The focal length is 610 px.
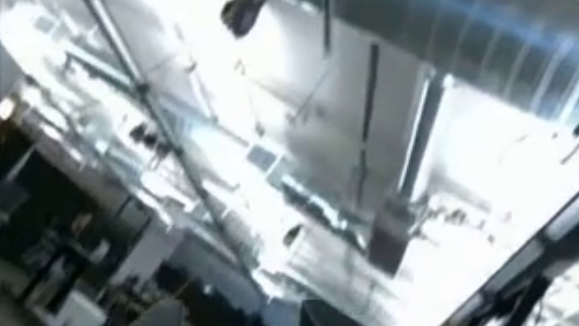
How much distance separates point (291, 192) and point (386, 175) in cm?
100.4

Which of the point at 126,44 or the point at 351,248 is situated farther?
the point at 351,248

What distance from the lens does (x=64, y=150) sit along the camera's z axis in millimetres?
5431

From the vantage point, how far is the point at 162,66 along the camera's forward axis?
17.084 feet

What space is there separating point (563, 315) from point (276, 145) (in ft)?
8.576

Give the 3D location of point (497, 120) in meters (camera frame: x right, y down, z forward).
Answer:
(1.112, -0.218, 3.555)

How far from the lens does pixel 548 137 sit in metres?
3.464

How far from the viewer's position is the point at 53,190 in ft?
17.580

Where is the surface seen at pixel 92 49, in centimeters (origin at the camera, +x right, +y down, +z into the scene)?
(-176.2, -101.8, 534.7)

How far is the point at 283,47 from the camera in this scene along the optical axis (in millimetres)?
4202

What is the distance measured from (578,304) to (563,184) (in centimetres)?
144.3

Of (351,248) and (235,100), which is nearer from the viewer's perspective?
(235,100)

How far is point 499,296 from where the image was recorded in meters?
3.427

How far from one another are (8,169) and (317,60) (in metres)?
3.028

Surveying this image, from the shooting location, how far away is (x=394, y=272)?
553.0cm

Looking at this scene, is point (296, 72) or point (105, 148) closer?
point (296, 72)

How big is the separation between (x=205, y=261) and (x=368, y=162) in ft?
5.739

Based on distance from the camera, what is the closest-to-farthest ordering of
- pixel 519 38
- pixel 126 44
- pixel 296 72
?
pixel 519 38 < pixel 296 72 < pixel 126 44

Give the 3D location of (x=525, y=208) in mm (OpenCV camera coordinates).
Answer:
(1487, 307, 4143)

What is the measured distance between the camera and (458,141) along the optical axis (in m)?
3.954

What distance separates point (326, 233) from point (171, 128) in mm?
1740

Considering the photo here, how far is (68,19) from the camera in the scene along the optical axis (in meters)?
5.106

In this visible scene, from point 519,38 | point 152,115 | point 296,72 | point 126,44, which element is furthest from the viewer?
point 152,115
